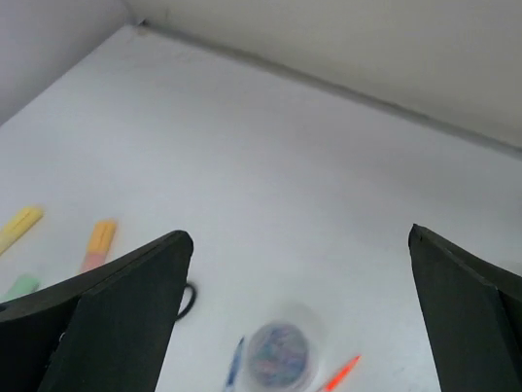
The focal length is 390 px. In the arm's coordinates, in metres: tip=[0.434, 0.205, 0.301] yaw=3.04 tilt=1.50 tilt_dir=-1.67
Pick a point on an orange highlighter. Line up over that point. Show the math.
Orange highlighter: pixel (98, 247)
Going straight down, the gripper lands at: (340, 372)
Gap right in the picture: about -0.286 m
Gap up in the picture: about 0.143 m
Picture right, in the arm's axes = (cos(yaw), sin(yaw)) = (cos(3.04), sin(3.04)) = (-0.995, 0.101)
Picture up, in the arm's axes = (-sin(yaw), cos(yaw)) = (-0.101, -0.995)
Move = gap right * picture right + gap up * picture up = -0.286 * (-0.995, 0.101) + 0.143 * (-0.101, -0.995) = (0.270, -0.171) m
Target = tip + move = (0.434, 0.205) + (0.270, -0.171) = (0.704, 0.034) m
Distance to move = sqrt(0.270^2 + (-0.171)^2) = 0.320 m
Lined up already (within 0.02 m)? 0.320 >= 0.02, so no
